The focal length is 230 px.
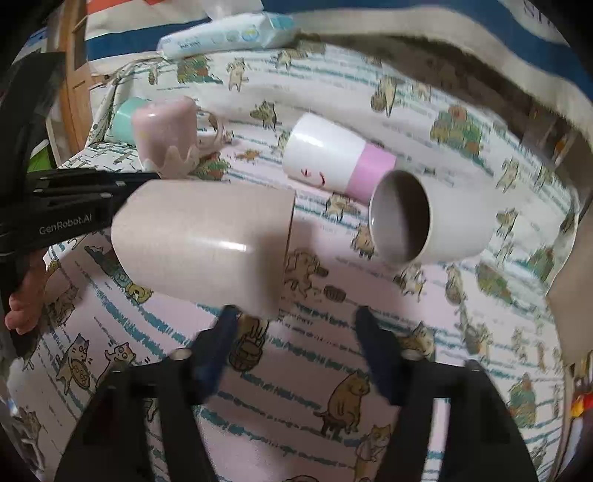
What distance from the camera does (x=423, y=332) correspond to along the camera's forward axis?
0.480ft

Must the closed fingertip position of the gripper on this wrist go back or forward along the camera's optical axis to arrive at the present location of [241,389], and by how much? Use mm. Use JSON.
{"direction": "back", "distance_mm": 19}

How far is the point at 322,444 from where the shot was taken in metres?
0.092

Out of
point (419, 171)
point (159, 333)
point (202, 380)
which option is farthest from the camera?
point (419, 171)

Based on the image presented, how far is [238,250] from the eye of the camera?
0.098 m

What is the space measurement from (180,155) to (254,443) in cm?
27.3

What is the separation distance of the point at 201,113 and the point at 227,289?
316 millimetres

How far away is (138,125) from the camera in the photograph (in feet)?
0.575

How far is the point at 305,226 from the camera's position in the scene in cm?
20.7

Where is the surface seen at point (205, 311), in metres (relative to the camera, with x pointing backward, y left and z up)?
(-0.140, 0.061, -0.041)

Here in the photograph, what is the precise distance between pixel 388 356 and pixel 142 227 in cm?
12.6

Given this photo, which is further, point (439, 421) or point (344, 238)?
point (344, 238)

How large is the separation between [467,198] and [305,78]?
22.2cm

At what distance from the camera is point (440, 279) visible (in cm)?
18.4

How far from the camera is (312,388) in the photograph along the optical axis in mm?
116

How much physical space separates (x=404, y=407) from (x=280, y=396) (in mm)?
83

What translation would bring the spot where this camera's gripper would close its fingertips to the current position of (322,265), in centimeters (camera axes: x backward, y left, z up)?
(-5.1, -2.0, 2.5)

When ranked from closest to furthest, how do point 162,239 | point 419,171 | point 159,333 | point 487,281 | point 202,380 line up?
point 202,380 < point 162,239 < point 159,333 < point 487,281 < point 419,171

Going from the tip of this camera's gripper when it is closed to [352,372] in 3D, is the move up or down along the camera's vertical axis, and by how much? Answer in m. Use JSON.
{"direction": "down", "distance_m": 0.040}

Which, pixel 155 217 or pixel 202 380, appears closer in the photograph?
pixel 202 380

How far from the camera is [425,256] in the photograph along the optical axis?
146mm

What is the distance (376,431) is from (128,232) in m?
0.179

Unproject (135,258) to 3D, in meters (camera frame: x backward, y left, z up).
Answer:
(-0.100, 0.087, -0.004)

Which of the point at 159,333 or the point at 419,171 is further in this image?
the point at 419,171

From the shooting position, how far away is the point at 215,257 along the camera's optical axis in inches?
3.91

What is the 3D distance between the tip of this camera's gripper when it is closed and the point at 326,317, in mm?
29

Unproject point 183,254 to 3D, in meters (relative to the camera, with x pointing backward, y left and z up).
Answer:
(-0.099, 0.054, -0.002)
